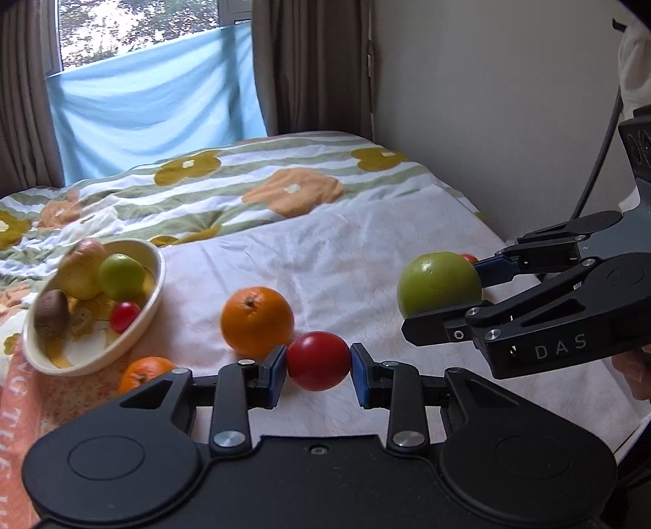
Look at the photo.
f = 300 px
Prompt: Find the depth of the point at (200, 327).
Response: 26.7 cm

Prompt: Tell me how far into the scene the point at (520, 394) sits, measured from the camera.
Response: 20.5 cm

Prompt: What is the distance between the camera and the point at (433, 127)?
Response: 99.9 cm

Prompt: Between the point at (481, 73) and the point at (180, 253), which is further from where the shot was taken?
Response: the point at (481, 73)

Prompt: How far is the point at (200, 327) to the point at (520, 394)?
Response: 29.4 cm

